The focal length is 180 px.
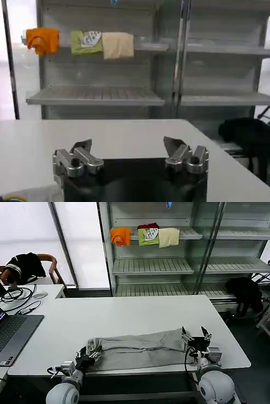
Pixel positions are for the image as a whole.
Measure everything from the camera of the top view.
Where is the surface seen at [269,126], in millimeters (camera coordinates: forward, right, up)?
(1350, 966, -188)

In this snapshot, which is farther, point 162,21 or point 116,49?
point 162,21

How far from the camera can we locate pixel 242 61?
66.01 inches

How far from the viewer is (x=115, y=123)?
631 millimetres

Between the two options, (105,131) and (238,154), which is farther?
(238,154)

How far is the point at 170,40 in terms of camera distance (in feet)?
3.927

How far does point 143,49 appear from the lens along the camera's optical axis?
117.2 centimetres

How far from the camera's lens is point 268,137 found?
4.121 ft

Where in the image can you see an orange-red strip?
(7, 199)

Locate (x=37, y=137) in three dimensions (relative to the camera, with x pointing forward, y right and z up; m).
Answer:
(0.494, -0.276, -0.104)

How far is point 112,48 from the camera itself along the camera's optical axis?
3.657 ft

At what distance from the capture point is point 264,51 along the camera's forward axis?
1.353 meters

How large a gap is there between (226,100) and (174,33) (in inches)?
24.98

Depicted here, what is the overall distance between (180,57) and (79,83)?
0.842m

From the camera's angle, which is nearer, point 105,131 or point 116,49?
point 105,131

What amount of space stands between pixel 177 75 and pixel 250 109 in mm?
1101

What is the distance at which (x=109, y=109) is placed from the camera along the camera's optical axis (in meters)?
1.554

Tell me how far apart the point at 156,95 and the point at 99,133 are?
3.220ft
